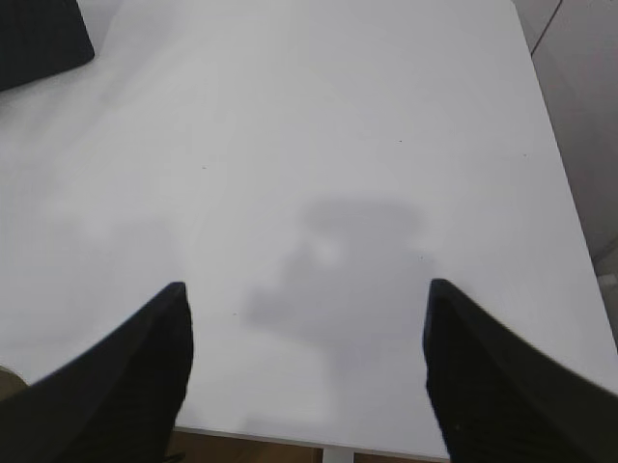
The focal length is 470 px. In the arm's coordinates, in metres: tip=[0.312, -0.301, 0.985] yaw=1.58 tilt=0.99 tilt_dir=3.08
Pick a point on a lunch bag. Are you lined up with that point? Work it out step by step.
Lunch bag: at (39, 40)
Spot straight below the gripper: (260, 439)
Error right in the image ≈ -0.219 m
Error up in the image ≈ 0.334 m
Image right, in the arm's axes = (cos(yaw), sin(yaw)) = (cos(1.58), sin(1.58)) = (-0.009, 1.000)
Image up, in the arm's axes = (-sin(yaw), cos(yaw)) = (-1.000, -0.009)
Move = error right × image right + error up × image up = -0.219 × (-0.009, 1.000) + 0.334 × (-1.000, -0.009) = (-0.332, -0.222) m
Goal = tip + move = (0.312, -0.301) + (-0.332, -0.222) = (-0.020, -0.523) m
Length of the move = √((-0.332)² + (-0.222)²) = 0.399 m
Lined up (within 0.02 m)? 0.399 ≥ 0.02, so no
